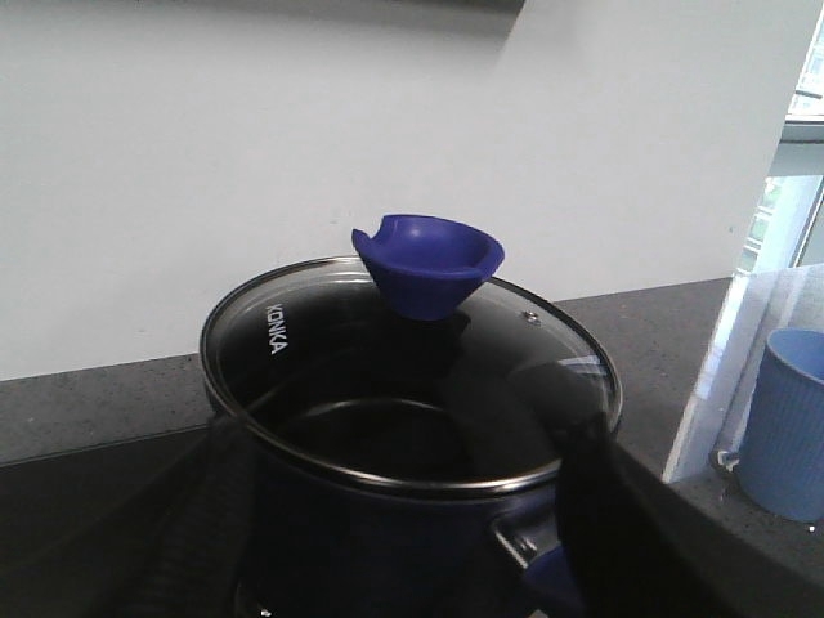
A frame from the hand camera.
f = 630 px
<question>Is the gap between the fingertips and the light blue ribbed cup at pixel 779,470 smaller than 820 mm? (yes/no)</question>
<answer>Yes.</answer>
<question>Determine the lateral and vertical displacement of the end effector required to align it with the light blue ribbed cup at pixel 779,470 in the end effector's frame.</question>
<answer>237 mm to the right, 183 mm down.</answer>
